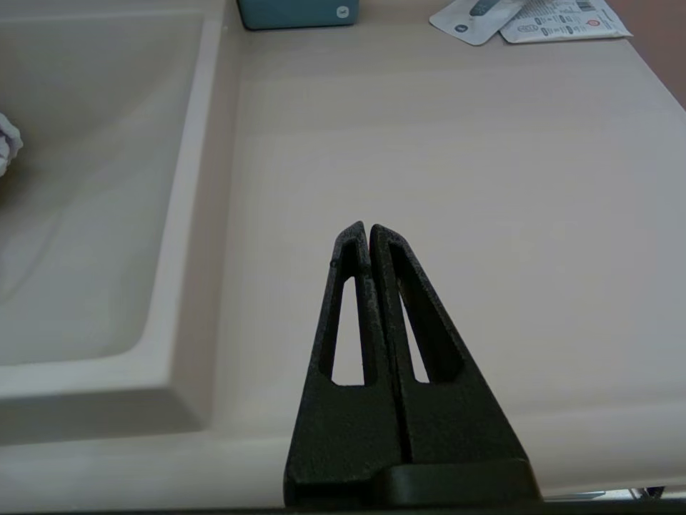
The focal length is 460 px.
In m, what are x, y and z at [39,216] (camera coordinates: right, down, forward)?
(-0.262, -0.035, 0.389)

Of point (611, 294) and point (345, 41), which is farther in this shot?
point (345, 41)

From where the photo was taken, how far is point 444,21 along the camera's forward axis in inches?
18.18

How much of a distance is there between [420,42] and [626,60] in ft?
0.628

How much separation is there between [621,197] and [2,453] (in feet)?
1.374

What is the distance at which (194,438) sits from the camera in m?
0.238

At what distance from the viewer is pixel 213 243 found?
28.7 cm

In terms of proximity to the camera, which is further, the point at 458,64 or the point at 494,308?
the point at 458,64

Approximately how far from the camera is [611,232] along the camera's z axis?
31.2cm

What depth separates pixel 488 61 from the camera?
42.7 centimetres

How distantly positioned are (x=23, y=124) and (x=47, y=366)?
0.326 metres

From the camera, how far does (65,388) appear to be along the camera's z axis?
0.652 feet

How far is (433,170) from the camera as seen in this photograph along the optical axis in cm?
34.8

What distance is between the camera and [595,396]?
248 millimetres

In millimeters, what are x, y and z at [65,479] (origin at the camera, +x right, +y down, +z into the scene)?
(-141, 113, 228)

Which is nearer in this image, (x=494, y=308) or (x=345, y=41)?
(x=494, y=308)

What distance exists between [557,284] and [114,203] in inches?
13.57
